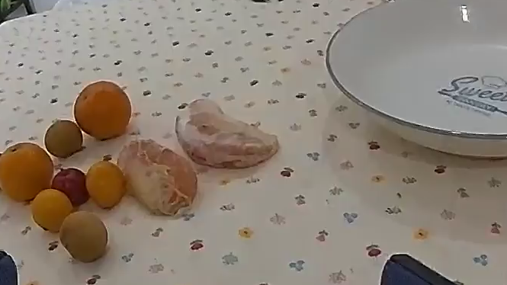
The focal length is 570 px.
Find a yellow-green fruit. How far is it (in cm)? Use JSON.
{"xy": [85, 235], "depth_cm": 28.8}
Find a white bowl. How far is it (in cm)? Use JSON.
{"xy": [474, 73], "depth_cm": 35.7}
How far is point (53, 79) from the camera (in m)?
0.524
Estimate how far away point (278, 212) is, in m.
0.297
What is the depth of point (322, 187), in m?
0.306
